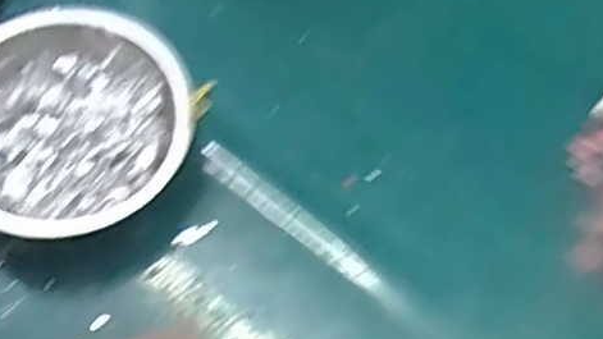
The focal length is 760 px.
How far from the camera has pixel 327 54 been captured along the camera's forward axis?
17.80 inches

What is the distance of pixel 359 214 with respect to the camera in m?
0.412

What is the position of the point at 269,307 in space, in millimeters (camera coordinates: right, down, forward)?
(-17, 71, 384)

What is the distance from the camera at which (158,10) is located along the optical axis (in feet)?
1.504

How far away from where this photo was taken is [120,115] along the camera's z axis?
41.5 cm

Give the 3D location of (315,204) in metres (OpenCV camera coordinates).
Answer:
(0.007, 0.019, 0.413)

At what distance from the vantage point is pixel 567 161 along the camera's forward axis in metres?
0.426

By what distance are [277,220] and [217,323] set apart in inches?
2.55

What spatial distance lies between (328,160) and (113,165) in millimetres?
117

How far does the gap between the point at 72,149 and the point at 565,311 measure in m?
0.270

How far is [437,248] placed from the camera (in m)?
0.407

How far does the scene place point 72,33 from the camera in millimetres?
415

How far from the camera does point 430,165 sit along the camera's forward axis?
42.9cm

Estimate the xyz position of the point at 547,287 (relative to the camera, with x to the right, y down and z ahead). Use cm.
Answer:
(12.4, 6.1, 39.9)

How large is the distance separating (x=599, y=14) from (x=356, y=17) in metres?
0.151

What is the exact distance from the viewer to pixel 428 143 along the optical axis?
1.426ft

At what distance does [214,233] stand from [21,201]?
0.338 feet

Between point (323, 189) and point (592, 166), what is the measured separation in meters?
0.141
